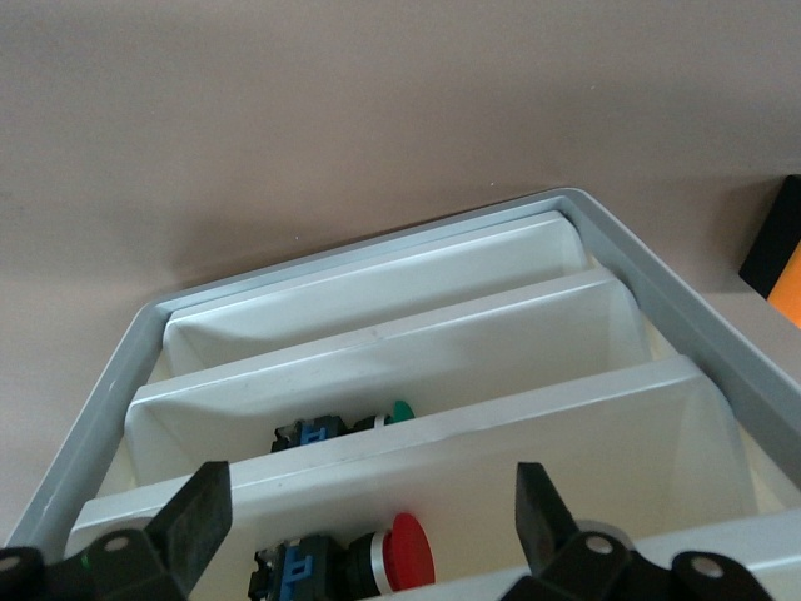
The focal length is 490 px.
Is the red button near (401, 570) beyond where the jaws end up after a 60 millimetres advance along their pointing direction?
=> No.
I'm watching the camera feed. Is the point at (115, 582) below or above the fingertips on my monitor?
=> In the image, the point at (115, 582) is below the fingertips.
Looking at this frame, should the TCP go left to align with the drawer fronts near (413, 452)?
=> No.
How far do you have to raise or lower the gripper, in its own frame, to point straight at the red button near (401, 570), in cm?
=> The gripper should go 4.8 centimetres down.
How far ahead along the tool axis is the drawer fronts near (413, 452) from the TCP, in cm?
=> 2.2 centimetres or so.
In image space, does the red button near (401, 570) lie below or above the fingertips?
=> In the photo, the red button near (401, 570) is below the fingertips.
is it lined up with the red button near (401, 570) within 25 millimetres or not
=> No.
